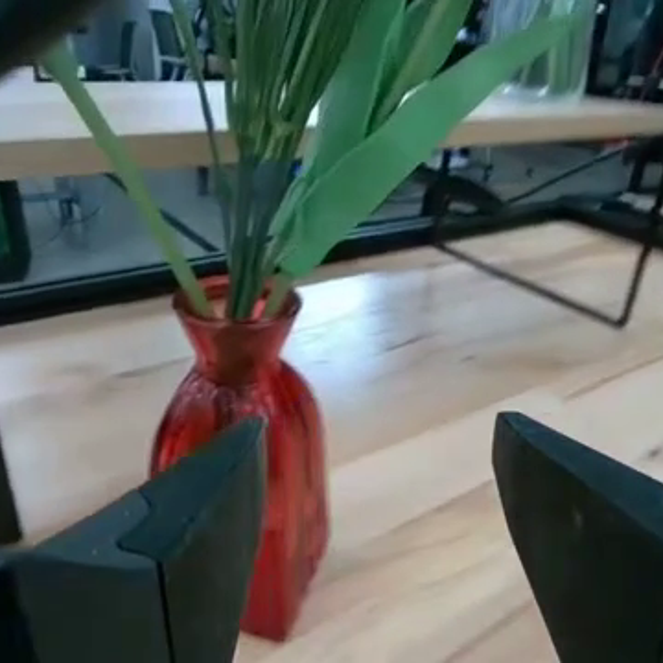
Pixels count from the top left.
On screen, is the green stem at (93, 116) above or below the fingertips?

Above.

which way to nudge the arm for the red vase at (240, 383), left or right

Left.

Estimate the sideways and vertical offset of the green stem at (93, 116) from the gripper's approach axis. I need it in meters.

0.07 m to the left, 0.06 m up.

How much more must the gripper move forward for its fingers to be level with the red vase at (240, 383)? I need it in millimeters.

~66 mm.

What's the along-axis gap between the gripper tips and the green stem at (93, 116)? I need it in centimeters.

~5 cm.

